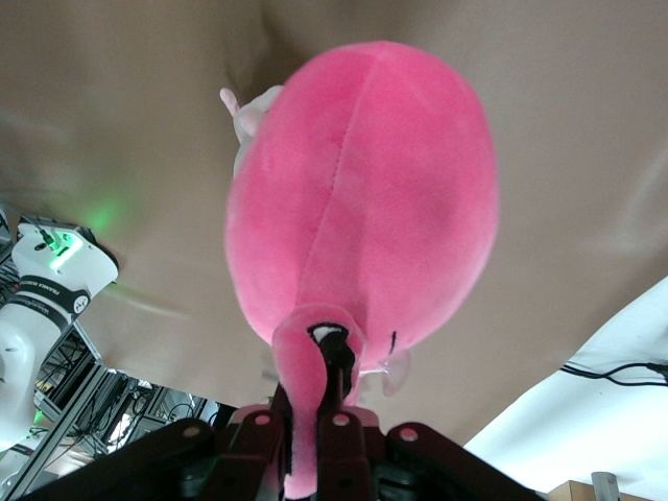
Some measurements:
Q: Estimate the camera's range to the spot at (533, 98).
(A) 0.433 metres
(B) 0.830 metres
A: (A)
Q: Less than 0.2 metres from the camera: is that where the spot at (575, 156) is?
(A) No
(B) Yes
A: (A)
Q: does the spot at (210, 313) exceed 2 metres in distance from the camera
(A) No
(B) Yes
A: (A)
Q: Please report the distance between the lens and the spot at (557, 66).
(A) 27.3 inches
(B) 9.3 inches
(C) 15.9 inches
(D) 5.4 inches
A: (C)
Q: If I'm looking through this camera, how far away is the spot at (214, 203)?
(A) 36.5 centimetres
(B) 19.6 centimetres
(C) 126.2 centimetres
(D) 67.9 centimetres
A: (D)
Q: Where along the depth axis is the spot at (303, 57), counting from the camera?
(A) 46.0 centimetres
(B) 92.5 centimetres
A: (A)
